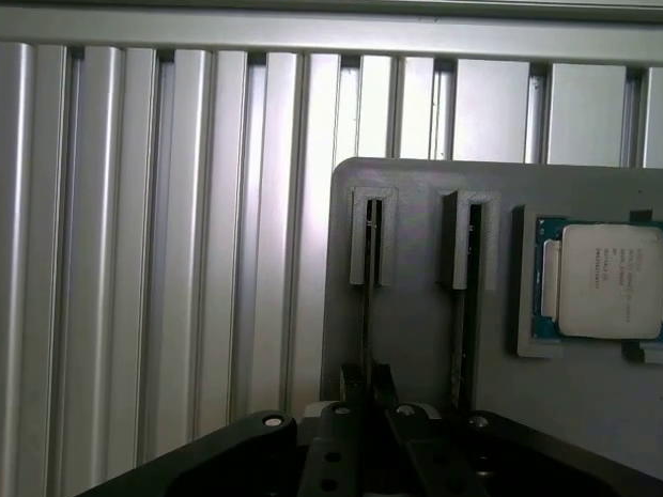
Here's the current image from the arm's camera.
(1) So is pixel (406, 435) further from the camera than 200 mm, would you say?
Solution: No.
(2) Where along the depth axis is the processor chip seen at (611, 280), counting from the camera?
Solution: 154 mm.
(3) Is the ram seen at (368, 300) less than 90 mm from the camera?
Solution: No.
